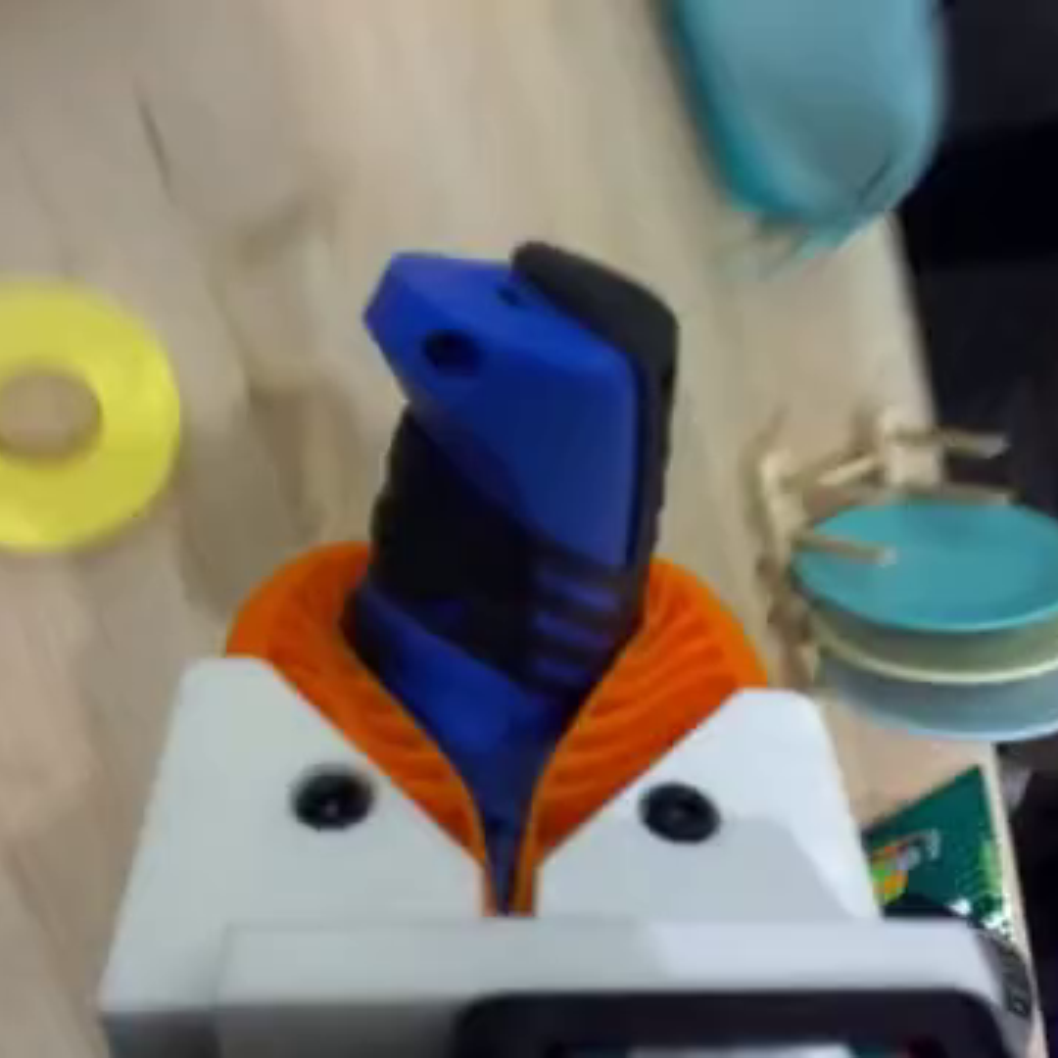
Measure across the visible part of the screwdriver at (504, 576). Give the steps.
Real size ≈ 4.1 cm
Edges: (370, 565), (649, 588)
Apparent size = sqrt((649 - 370)^2 + (588 - 565)^2) = 280 px
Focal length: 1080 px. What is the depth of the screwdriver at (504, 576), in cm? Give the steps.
Distance = focal length * real size / apparent size = 1080 * 4.1 / 280 = 15.8 cm
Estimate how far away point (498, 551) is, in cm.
15.3
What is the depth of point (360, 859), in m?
0.112
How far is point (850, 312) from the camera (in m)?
0.511
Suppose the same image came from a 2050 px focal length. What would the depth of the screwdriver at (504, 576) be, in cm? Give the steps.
Distance = focal length * real size / apparent size = 2050 * 4.1 / 280 = 30.0 cm
